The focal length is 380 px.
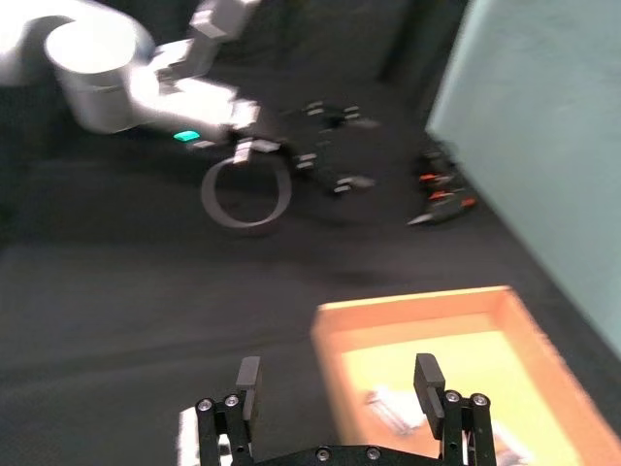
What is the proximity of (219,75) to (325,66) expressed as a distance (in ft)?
0.915

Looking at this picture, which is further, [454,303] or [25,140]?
[25,140]

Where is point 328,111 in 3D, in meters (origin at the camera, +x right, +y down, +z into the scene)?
(0.020, -0.128, 0.399)

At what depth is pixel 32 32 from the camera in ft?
1.051

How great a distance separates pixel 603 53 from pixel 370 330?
696 mm

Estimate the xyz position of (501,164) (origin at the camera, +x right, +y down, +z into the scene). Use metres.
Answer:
(0.456, -0.165, 0.905)

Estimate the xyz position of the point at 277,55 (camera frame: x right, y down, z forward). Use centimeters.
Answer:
(-7.0, -38.5, 82.3)

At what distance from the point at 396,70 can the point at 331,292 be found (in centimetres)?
72.5

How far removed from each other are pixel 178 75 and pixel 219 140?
0.066 m

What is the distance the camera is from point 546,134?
2.575 ft

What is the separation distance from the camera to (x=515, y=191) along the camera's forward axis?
0.866 meters

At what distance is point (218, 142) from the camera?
0.370 m

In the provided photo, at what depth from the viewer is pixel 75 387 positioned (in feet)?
0.910

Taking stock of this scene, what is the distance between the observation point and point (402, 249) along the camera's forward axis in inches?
18.01

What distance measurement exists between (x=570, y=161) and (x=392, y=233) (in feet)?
1.649

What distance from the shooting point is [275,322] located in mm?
351

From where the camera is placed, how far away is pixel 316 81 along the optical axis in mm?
754

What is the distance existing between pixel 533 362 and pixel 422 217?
20.5cm

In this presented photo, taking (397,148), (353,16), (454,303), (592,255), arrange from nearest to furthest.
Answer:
(454,303)
(397,148)
(592,255)
(353,16)

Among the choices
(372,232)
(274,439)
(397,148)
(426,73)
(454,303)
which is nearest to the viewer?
(274,439)

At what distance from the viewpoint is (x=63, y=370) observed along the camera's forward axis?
0.933 ft

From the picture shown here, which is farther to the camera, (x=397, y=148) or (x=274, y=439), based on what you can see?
(x=397, y=148)

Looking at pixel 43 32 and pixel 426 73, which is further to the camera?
pixel 426 73
